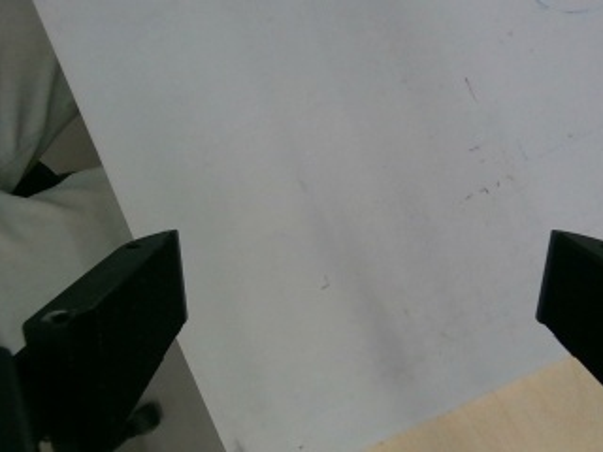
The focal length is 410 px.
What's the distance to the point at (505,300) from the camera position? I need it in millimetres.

Roughly 252 millimetres

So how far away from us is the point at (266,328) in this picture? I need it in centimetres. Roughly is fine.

Roughly 26 centimetres

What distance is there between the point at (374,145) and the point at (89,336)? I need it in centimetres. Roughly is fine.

Roughly 22 centimetres

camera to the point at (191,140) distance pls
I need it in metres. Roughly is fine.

Roughly 0.27 metres

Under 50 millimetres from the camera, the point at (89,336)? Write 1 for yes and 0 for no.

0

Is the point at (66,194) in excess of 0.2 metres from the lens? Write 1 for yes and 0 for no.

1

